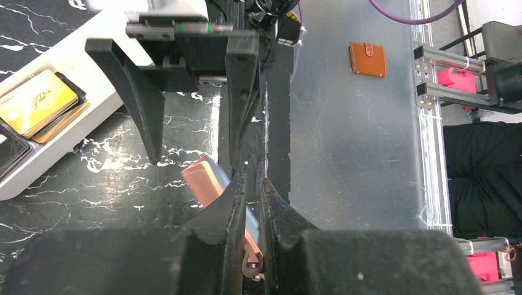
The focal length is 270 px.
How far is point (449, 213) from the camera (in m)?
0.70
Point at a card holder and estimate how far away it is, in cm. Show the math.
Position in the image: (367, 55)
Opposite edges: (366, 75), (368, 43)
Size in the image = √((368 − 366)² + (75 − 43)²) = 32 px
Actual size ≈ 8.2 cm
Distance from the camera = focal length × actual size / size in the image = 270 × 8.2 / 32 = 69.2 cm
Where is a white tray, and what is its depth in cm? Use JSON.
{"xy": [66, 58], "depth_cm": 40.4}
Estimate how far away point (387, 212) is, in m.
0.63
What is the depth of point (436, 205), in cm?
68.6
